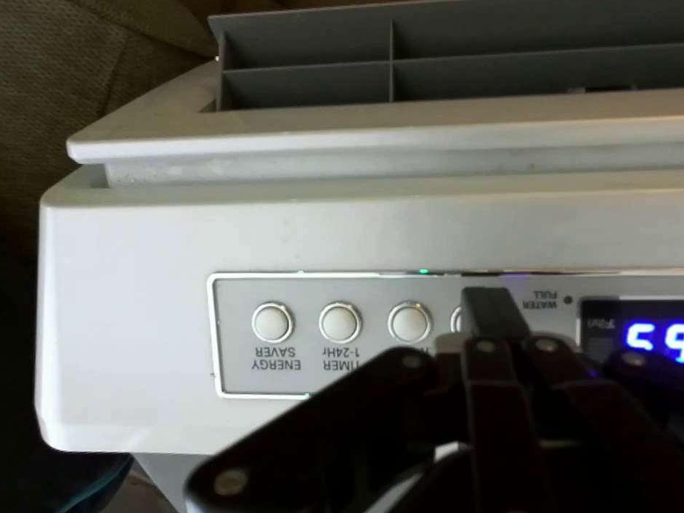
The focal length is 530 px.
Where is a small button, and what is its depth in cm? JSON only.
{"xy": [410, 321], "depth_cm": 19.2}
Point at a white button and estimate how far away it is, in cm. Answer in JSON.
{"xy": [340, 319], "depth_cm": 19.5}
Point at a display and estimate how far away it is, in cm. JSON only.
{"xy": [656, 326], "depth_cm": 18.3}
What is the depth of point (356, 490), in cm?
10.4
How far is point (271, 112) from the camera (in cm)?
21.9
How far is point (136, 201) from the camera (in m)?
0.203
